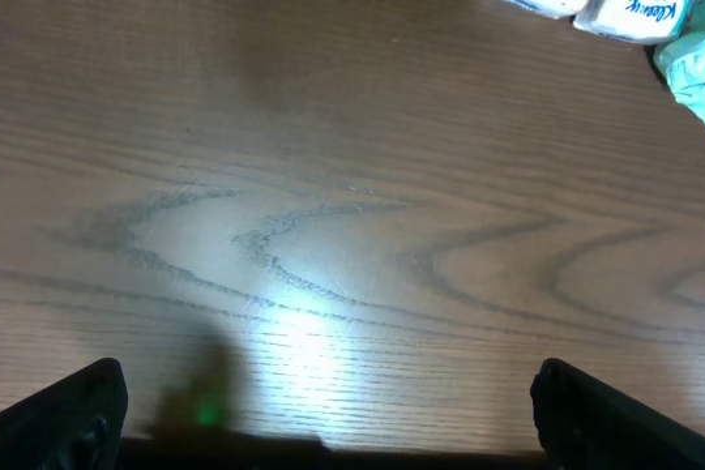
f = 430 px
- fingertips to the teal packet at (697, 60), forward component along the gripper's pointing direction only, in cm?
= 19.7
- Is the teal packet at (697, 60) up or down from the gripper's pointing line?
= up
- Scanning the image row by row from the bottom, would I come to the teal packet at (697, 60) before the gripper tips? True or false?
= False
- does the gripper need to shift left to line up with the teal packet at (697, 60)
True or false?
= False
